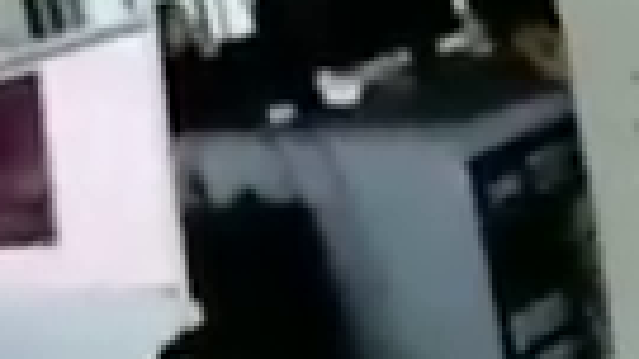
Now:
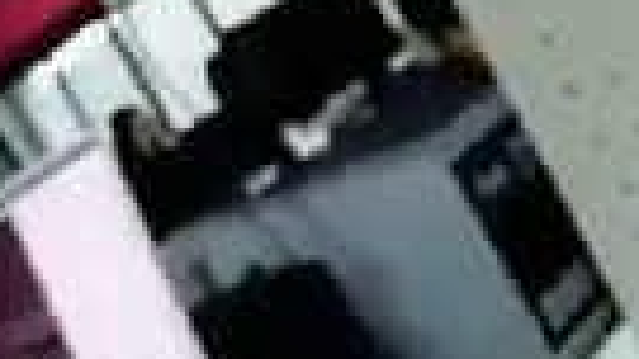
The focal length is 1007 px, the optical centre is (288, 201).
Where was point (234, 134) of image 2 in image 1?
[267, 61]
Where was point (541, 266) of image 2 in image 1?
[520, 286]
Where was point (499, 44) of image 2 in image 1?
[584, 64]
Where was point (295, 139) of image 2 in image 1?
[326, 85]
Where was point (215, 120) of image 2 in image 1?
[251, 42]
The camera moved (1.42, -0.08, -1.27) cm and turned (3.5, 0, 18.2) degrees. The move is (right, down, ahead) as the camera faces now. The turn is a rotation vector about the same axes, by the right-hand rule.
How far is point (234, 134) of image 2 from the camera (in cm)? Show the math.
Match in image 1: (267, 61)
Lens distortion: small
Corrected for the turn = (267, 61) rotated by (-3.5, 0, -18.2) degrees = (234, 136)
Shift in y = 136 - 134 = 2 px, too small to triangulate
Estimated depth ≈ 309.1 cm
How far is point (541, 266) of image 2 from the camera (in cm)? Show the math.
Match in image 1: (520, 286)
Lens distortion: too large to triangulate
Estimated depth ≈ 258.6 cm
